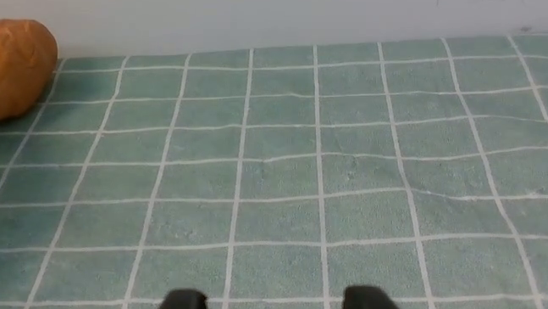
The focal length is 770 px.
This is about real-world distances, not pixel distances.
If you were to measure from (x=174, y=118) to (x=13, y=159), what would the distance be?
105 mm

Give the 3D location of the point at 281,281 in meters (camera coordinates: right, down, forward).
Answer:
(0.004, 0.061, 0.371)

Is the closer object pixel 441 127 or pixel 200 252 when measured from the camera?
pixel 200 252

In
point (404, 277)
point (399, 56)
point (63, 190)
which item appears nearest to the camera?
point (404, 277)

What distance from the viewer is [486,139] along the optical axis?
1.496 feet

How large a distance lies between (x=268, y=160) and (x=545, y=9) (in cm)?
24.4

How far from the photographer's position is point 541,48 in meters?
0.545

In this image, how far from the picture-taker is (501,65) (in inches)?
20.73

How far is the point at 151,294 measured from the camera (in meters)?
0.370

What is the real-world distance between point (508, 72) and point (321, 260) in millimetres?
220

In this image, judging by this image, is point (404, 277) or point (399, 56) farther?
point (399, 56)

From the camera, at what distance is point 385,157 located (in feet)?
1.469

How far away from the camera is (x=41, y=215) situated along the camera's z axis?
1.402 feet

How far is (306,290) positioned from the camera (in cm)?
36.4

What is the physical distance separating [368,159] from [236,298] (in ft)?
0.422

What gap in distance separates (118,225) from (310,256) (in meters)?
0.109

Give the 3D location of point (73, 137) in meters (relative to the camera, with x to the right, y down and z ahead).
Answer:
(-0.129, -0.011, 0.491)

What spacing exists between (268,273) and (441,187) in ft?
0.367

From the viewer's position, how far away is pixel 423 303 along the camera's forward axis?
353 millimetres

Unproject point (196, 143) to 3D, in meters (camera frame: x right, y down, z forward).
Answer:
(-0.048, -0.007, 0.476)

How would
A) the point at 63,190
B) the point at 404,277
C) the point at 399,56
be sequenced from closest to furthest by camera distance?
the point at 404,277
the point at 63,190
the point at 399,56

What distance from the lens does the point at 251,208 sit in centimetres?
41.8
